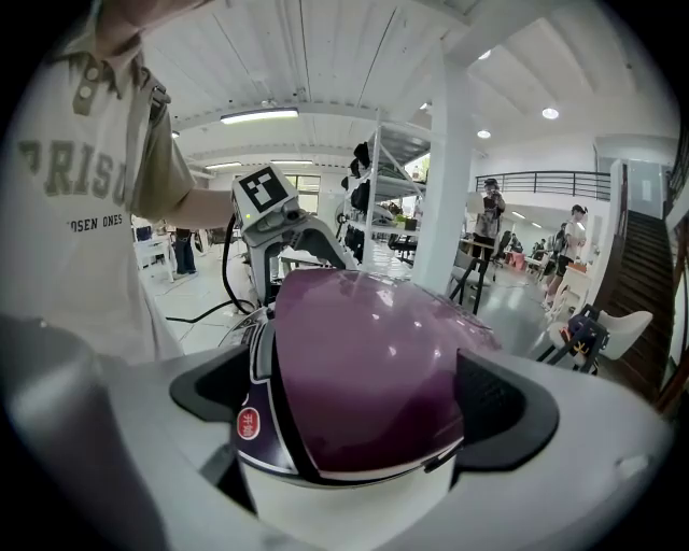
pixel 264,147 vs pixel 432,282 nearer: pixel 432,282
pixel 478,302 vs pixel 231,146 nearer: pixel 478,302
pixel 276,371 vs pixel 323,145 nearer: pixel 276,371
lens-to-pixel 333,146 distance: 3.52 m
